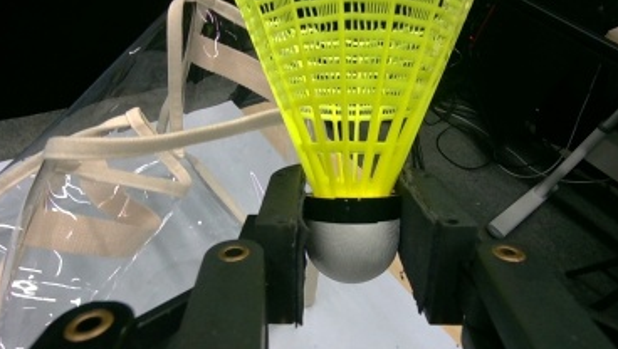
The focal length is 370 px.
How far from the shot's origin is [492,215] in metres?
1.36

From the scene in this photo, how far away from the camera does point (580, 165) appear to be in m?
1.40

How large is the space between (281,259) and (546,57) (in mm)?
1559

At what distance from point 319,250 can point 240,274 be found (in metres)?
0.03

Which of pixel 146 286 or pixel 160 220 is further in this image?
pixel 146 286

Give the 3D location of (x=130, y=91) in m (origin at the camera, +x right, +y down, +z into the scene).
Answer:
(-0.146, -0.068, 0.301)

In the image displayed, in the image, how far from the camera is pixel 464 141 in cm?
165.0

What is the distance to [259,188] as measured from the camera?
0.41 meters

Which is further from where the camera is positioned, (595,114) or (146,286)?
(595,114)

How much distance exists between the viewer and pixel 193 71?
1.078 ft

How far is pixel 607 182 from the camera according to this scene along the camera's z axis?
1.49 m

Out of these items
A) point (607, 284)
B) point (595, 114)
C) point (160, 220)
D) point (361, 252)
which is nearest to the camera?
point (361, 252)

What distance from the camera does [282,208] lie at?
3.23 inches

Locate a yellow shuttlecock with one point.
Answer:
(351, 99)

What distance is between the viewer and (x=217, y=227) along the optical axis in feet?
1.21

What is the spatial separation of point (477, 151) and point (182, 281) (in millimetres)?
1571

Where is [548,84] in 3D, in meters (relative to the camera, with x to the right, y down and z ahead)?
(0.874, -0.328, 1.296)

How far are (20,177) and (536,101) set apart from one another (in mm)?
1549
